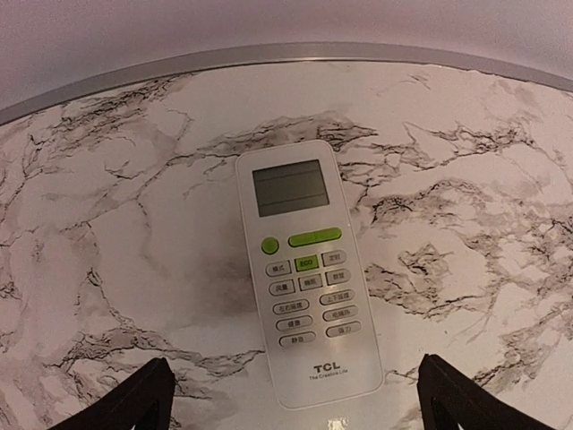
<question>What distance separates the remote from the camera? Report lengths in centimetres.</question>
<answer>14</answer>
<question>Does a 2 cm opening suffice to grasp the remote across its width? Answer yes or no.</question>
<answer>No.</answer>
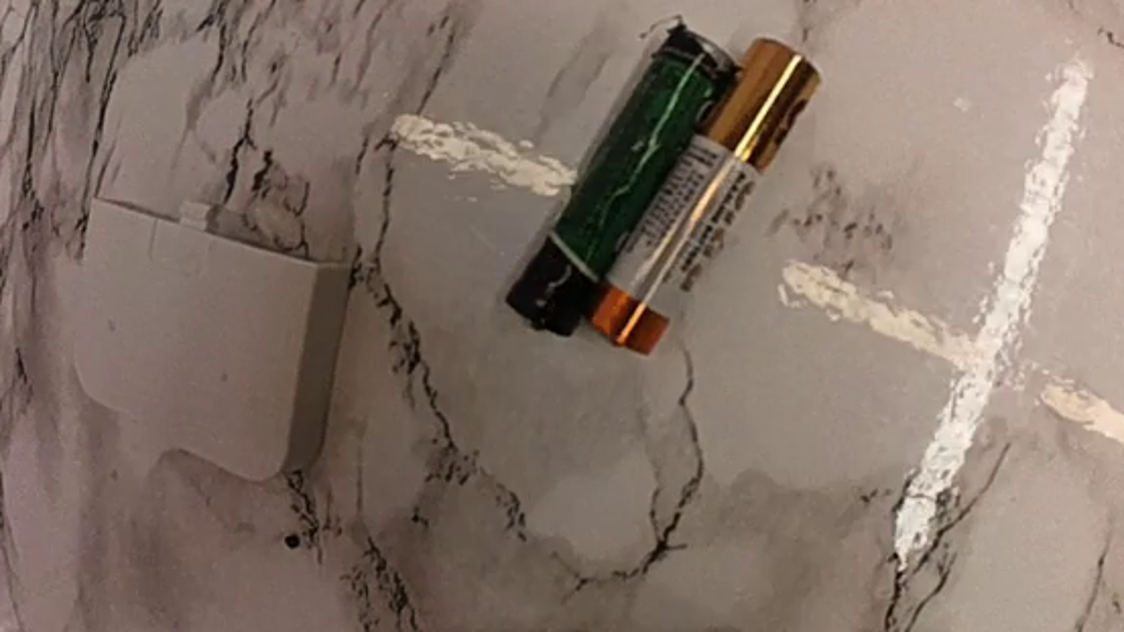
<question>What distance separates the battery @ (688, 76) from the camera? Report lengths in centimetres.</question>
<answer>8</answer>
